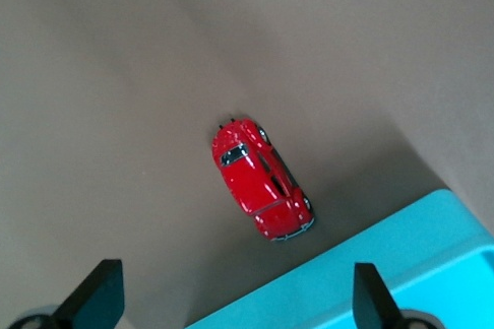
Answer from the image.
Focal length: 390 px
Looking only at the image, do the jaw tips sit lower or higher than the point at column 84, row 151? lower
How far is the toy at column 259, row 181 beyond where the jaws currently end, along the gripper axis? 14 centimetres
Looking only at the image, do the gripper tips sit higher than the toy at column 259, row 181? no
